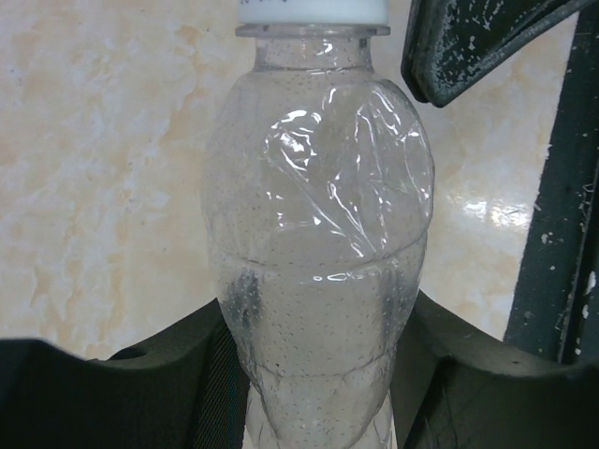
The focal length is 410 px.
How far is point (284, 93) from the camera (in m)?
0.076
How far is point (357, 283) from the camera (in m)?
0.078
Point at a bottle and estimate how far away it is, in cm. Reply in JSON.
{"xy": [319, 182], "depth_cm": 7.5}
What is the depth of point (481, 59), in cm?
10.0
